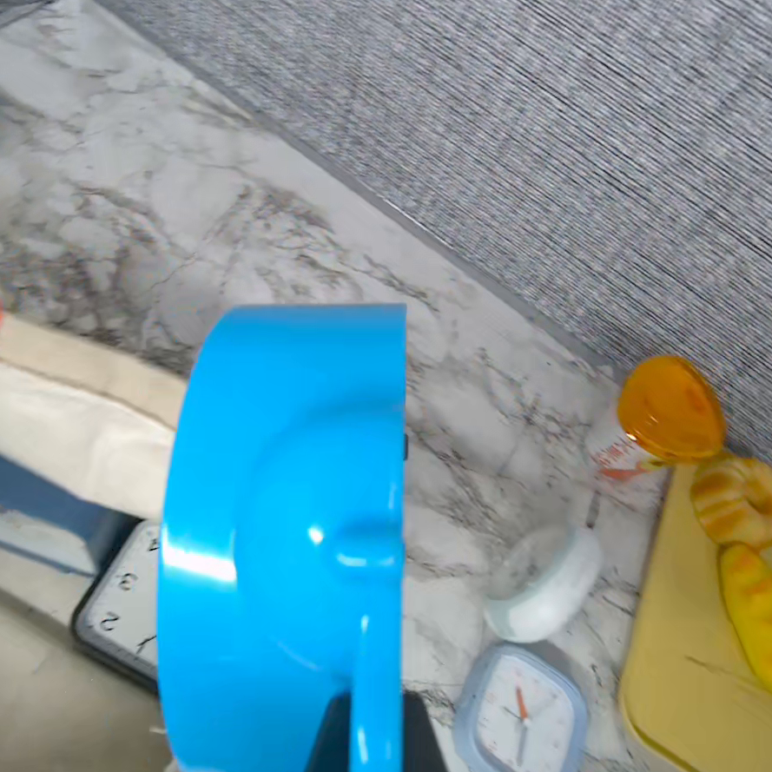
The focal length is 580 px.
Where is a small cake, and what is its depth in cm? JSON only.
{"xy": [738, 492], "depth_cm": 58.3}
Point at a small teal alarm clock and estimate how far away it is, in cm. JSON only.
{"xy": [517, 731], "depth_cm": 45.2}
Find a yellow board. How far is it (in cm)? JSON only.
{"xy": [709, 720], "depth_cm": 52.2}
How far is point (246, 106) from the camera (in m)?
0.71
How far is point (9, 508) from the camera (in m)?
0.36
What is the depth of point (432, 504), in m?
0.55
